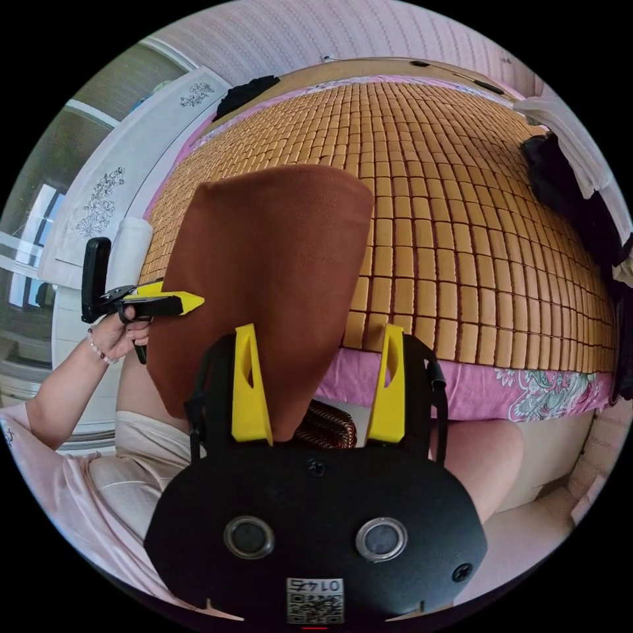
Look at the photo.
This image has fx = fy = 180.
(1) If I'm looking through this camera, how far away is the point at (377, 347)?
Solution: 17.7 cm
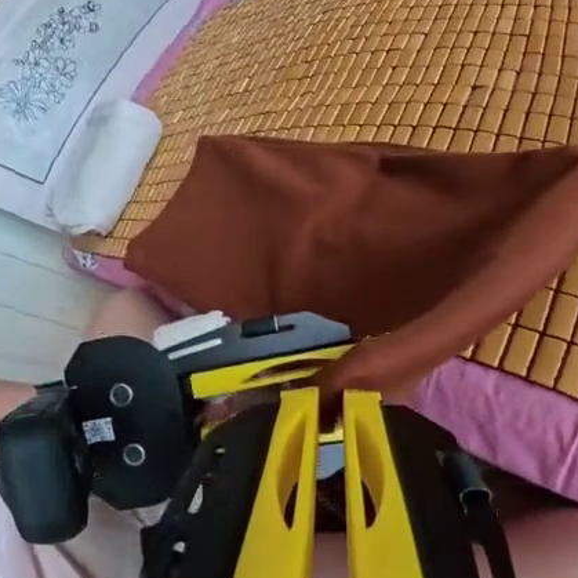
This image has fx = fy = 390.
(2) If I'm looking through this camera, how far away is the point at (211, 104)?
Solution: 74.7 cm
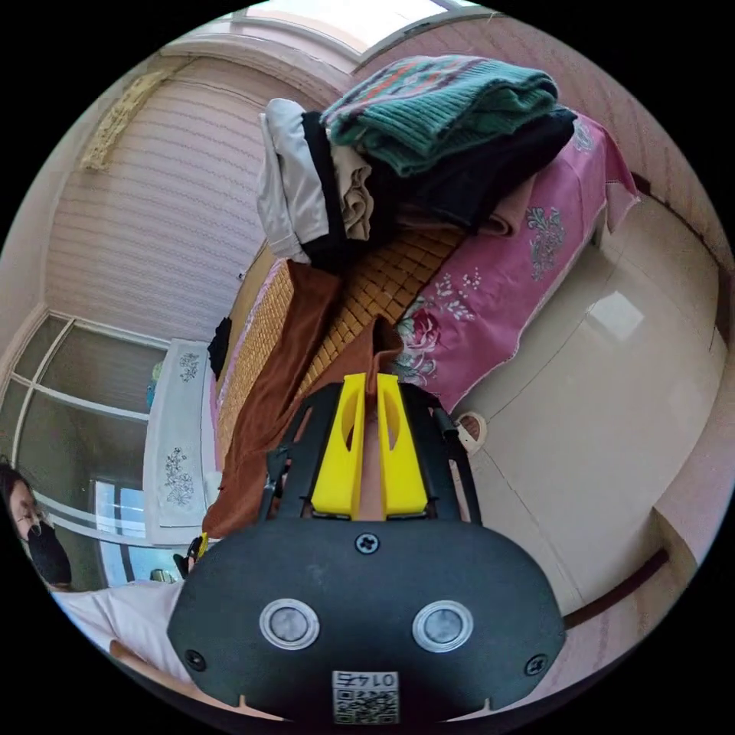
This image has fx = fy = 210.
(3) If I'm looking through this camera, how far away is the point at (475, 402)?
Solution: 69.2 cm
